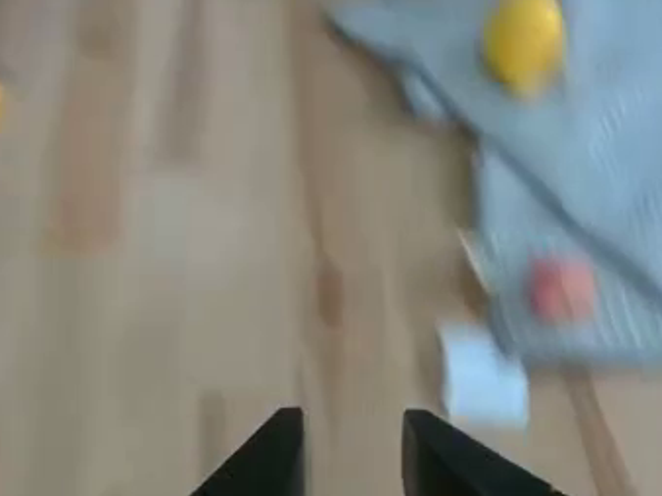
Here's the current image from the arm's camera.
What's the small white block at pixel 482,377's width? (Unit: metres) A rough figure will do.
0.04 m

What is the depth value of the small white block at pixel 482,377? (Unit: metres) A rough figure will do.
0.29 m

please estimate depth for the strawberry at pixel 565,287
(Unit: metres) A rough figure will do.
0.29 m

